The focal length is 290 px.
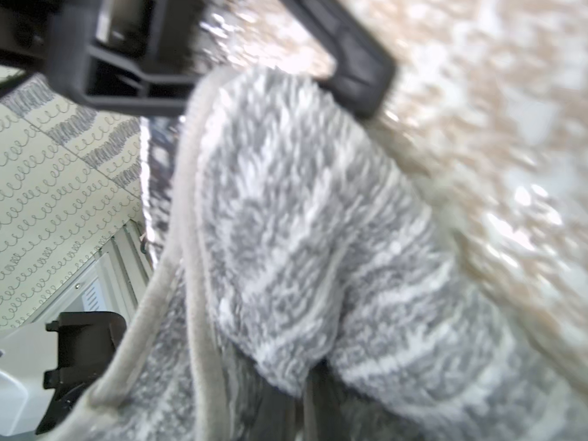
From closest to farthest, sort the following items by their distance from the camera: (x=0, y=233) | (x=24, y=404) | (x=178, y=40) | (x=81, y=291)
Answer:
(x=178, y=40)
(x=24, y=404)
(x=0, y=233)
(x=81, y=291)

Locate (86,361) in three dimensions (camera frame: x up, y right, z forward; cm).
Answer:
(-11.2, -17.8, 25.9)

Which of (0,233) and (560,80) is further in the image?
(0,233)

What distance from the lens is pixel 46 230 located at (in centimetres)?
48.3

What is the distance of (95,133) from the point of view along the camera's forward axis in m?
0.448

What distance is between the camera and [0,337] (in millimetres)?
235

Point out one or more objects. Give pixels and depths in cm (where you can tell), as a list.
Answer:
- cloth [312, 242]
- plate [560, 130]: 6.2 cm

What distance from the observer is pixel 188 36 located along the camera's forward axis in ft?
0.275

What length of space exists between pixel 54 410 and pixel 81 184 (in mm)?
346

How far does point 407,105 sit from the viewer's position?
0.077 m

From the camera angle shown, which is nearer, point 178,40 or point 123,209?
point 178,40

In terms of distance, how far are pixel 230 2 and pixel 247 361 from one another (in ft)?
0.305

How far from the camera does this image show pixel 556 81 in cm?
6.1

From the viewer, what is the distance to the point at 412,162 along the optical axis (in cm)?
8.0

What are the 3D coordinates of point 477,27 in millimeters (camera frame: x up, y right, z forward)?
(42, 43, 66)

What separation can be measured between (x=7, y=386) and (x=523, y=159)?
1.046 feet

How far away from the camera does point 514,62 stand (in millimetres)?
64
